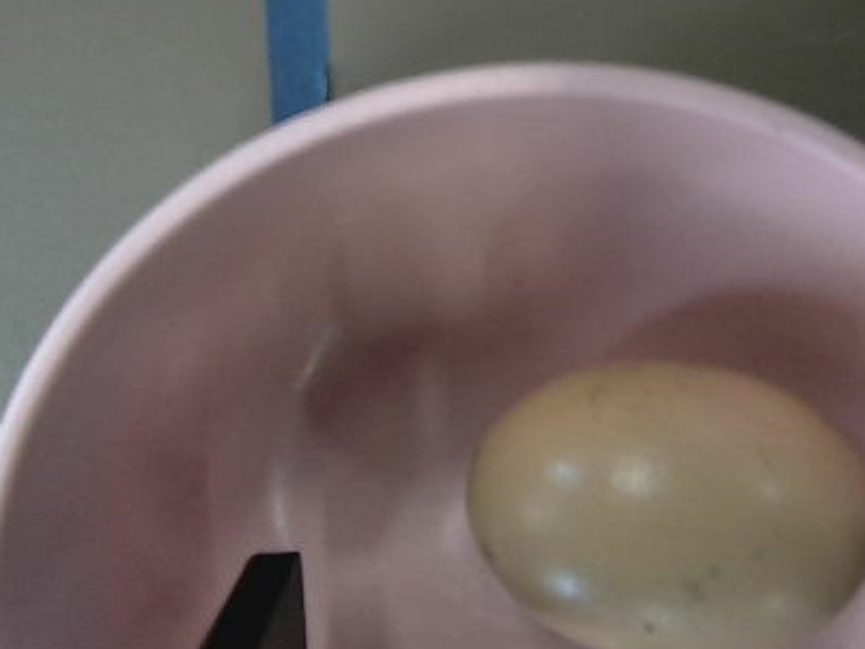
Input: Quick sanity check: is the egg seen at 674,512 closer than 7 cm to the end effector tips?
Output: Yes.
